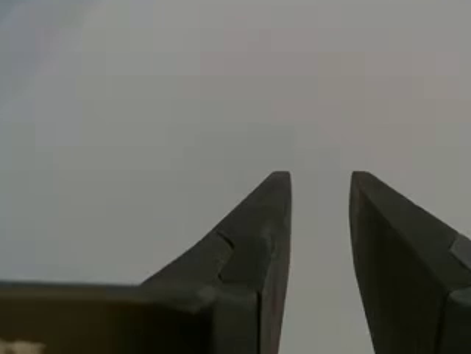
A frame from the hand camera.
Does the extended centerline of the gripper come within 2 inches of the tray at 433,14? No.
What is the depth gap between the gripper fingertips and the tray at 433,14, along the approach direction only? Approximately 108 millimeters.
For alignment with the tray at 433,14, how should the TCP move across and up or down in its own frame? Right: 57 millimeters, up: 25 millimeters.
